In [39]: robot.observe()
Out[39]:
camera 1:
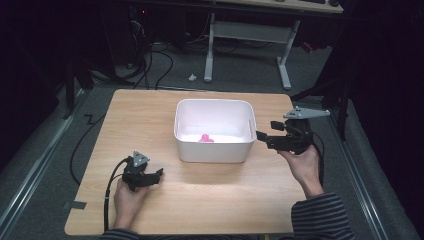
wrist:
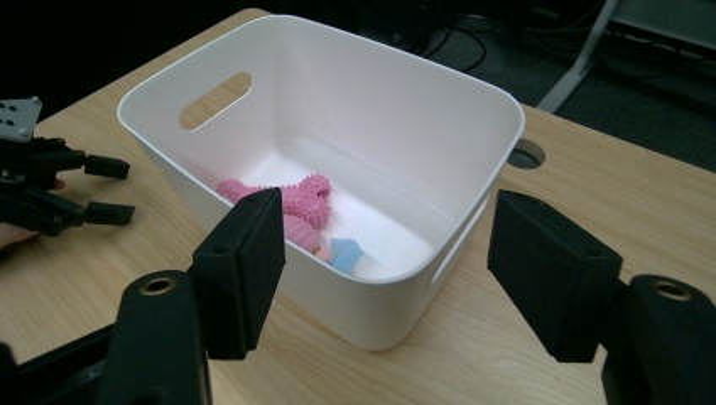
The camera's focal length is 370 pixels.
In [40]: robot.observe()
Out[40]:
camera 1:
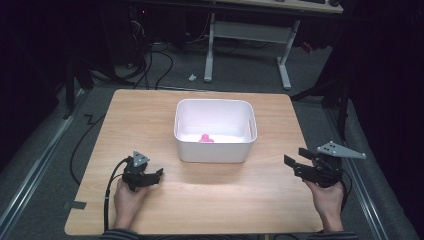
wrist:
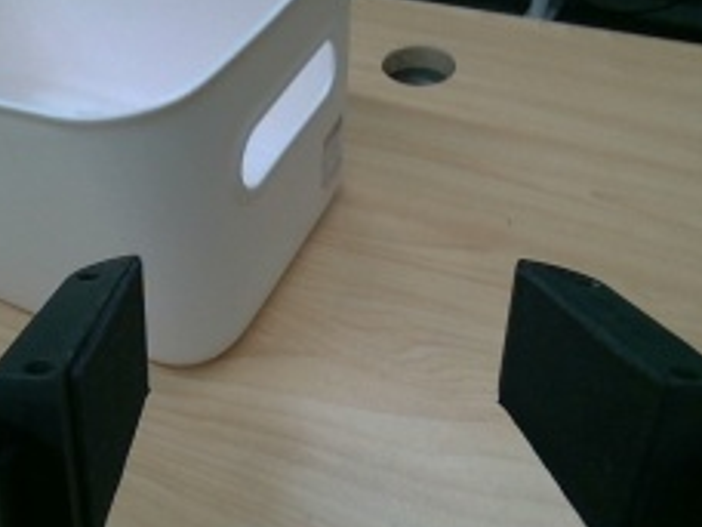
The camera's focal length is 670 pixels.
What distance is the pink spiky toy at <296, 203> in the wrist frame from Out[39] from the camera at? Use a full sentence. The camera's distance to the pink spiky toy at <296, 203> in the wrist frame from Out[39] comes out to 0.341m.
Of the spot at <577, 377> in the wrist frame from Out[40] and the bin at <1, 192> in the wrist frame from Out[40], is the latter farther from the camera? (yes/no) Yes.
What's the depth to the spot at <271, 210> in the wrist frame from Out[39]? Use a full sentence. By my estimate, the spot at <271, 210> in the wrist frame from Out[39] is 0.091m from the camera.
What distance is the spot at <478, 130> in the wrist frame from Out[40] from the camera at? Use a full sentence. Measured from the camera, the spot at <478, 130> in the wrist frame from Out[40] is 0.425m away.
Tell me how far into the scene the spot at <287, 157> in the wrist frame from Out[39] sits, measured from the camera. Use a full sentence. Looking through the camera, the spot at <287, 157> in the wrist frame from Out[39] is about 0.424m away.
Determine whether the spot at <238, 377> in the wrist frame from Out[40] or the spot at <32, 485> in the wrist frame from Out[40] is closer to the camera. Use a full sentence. Of the spot at <238, 377> in the wrist frame from Out[40] and the spot at <32, 485> in the wrist frame from Out[40], the shallower in depth is the spot at <32, 485> in the wrist frame from Out[40].
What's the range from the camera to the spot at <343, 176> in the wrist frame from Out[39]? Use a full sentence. From where the picture was taken, the spot at <343, 176> in the wrist frame from Out[39] is about 0.400m away.
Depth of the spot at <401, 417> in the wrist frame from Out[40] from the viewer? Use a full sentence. Looking through the camera, the spot at <401, 417> in the wrist frame from Out[40] is about 0.291m away.
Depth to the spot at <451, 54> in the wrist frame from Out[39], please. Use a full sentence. In camera coordinates, the spot at <451, 54> in the wrist frame from Out[39] has a depth of 1.664m.
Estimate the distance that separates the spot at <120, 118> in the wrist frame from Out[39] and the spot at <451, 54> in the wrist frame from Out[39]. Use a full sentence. From the spot at <120, 118> in the wrist frame from Out[39] to the spot at <451, 54> in the wrist frame from Out[39] it is 1.652m.
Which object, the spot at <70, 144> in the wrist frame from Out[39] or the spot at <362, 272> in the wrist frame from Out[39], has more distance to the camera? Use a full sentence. Of the spot at <70, 144> in the wrist frame from Out[39] and the spot at <362, 272> in the wrist frame from Out[39], the one sitting further away is the spot at <70, 144> in the wrist frame from Out[39].
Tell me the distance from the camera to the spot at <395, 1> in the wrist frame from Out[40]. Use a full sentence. The spot at <395, 1> in the wrist frame from Out[40] has a depth from the camera of 0.536m.
